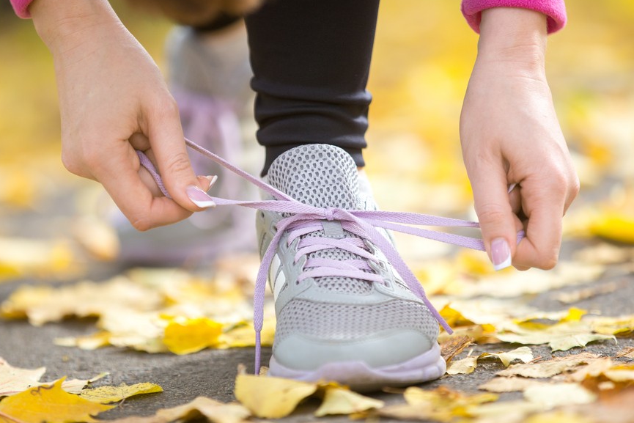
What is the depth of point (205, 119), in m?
2.008
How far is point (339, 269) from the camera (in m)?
1.463
